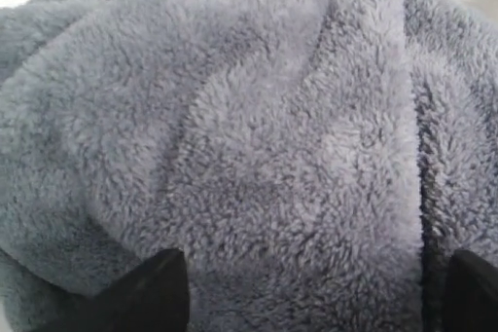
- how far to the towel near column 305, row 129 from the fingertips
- Distance is 4.7cm.
